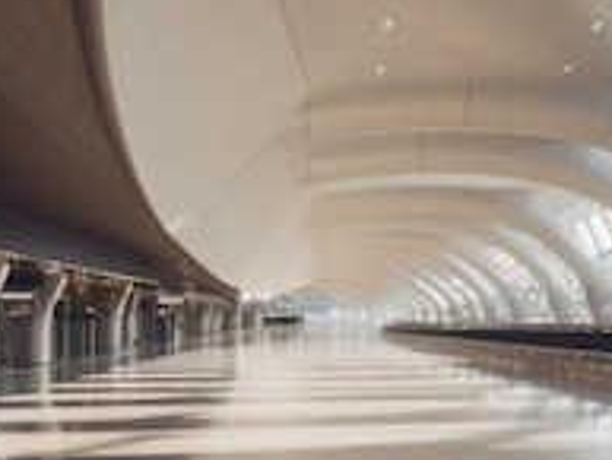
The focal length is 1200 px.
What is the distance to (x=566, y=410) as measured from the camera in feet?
44.1

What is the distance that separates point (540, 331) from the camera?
125 ft

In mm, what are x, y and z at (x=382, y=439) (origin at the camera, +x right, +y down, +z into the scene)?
(686, 1844, 10548)

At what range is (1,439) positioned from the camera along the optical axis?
37.7ft

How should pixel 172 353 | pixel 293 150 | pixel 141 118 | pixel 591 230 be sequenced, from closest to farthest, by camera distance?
1. pixel 141 118
2. pixel 293 150
3. pixel 172 353
4. pixel 591 230

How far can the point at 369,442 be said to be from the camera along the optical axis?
10289 millimetres

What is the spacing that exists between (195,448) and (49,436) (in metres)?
2.21

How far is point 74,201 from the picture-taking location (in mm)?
24110

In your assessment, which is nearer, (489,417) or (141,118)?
(489,417)

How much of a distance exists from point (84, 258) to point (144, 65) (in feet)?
65.2

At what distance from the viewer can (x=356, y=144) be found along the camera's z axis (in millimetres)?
35639

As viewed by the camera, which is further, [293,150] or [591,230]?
[591,230]

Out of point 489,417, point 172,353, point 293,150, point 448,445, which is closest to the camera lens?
point 448,445

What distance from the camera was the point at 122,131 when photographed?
1466cm

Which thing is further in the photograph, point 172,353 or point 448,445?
point 172,353

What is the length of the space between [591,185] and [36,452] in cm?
2904

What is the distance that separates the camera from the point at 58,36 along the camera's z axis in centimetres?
1217

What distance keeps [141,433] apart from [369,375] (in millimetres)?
12627

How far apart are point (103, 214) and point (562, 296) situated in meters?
42.4

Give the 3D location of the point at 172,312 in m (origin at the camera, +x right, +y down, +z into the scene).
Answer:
(-7.19, 4.58, 68.04)

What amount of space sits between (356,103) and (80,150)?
37.7 ft

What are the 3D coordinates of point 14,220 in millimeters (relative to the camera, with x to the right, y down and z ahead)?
(-5921, -197, 25751)
